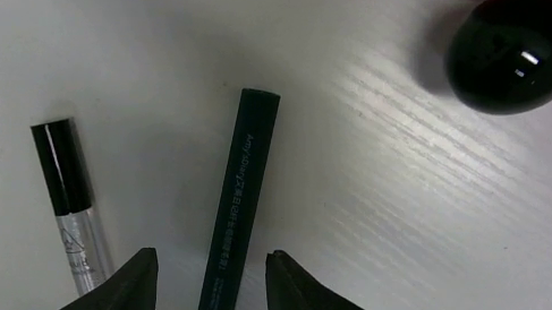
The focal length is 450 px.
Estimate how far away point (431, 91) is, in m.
0.140
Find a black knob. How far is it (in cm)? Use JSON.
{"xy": [509, 61], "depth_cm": 10.6}
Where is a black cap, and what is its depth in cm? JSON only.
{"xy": [56, 140], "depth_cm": 15.7}
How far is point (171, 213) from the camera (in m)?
0.167
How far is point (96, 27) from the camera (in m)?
0.152
